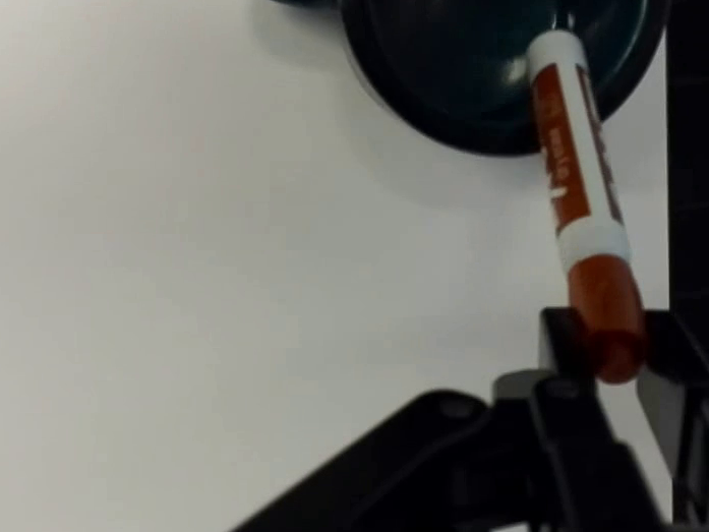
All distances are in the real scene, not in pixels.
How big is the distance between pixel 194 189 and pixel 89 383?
0.298ft

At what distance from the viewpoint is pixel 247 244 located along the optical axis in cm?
31.5

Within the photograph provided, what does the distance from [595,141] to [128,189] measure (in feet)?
0.616

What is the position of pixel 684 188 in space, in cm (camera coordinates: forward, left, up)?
(106.8, -49.5, 11.8)

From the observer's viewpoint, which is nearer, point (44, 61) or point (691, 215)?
point (44, 61)

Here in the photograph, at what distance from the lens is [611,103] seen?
24.2 cm

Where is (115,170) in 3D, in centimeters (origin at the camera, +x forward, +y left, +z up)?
(30.7, 9.1, 3.7)

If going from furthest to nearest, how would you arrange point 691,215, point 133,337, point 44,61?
point 691,215 → point 133,337 → point 44,61

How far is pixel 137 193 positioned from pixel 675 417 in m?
0.235

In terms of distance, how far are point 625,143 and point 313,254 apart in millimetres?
144

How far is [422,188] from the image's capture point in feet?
1.033

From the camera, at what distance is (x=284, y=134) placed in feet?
1.009

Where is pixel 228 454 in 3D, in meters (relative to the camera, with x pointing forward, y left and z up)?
(0.333, 0.053, -0.081)

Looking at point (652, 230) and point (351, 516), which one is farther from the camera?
point (652, 230)

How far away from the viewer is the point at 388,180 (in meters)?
0.313

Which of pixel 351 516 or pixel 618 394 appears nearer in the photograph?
pixel 351 516

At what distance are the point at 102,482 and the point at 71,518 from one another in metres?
0.020

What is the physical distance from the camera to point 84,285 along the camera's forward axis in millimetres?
315

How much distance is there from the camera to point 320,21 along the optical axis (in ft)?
0.984

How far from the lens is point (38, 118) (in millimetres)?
302

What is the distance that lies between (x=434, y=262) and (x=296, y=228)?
0.060 m

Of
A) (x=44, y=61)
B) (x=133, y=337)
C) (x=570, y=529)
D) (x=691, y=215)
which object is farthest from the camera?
(x=691, y=215)

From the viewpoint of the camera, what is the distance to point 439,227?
318 millimetres
